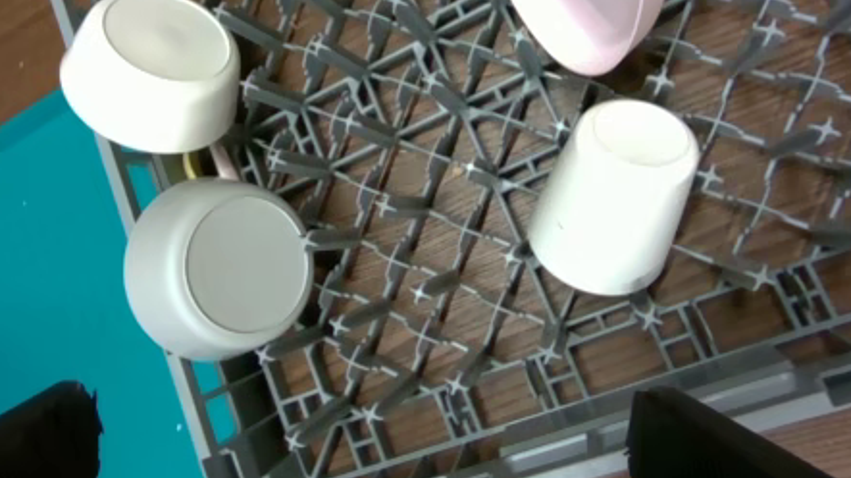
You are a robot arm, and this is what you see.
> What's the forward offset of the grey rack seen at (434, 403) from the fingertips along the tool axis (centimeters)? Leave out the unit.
24.4
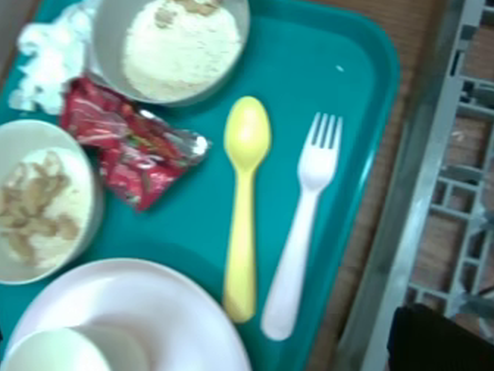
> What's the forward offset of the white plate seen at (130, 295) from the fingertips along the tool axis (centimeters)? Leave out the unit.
20.1
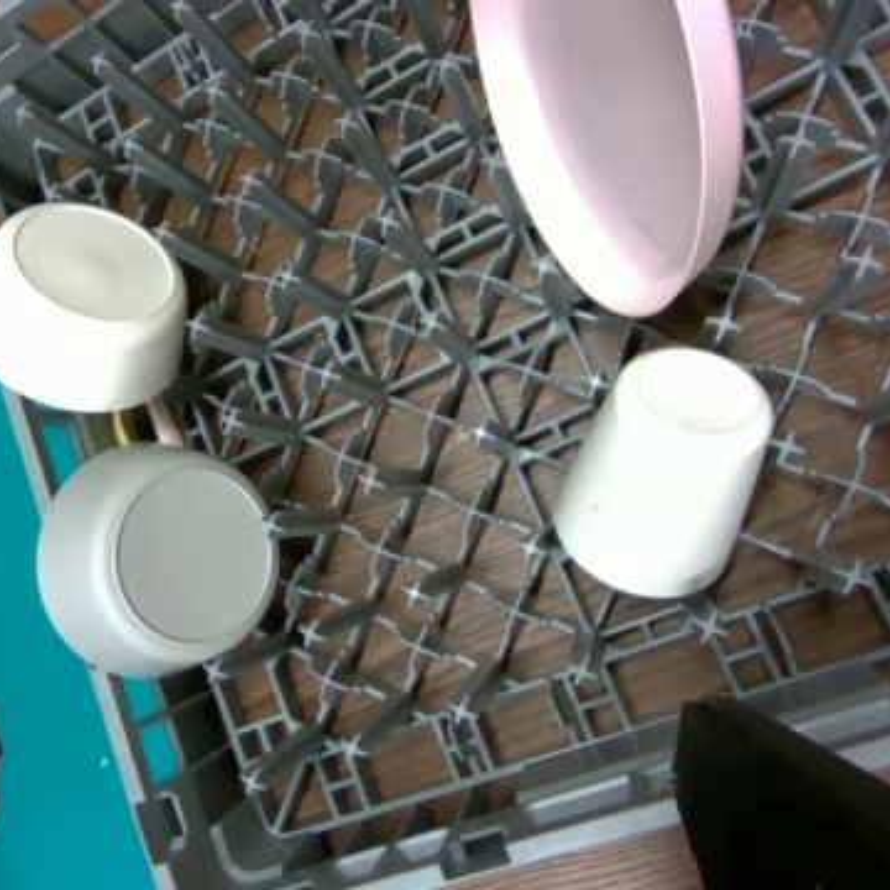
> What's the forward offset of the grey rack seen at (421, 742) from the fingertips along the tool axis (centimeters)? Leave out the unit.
23.9
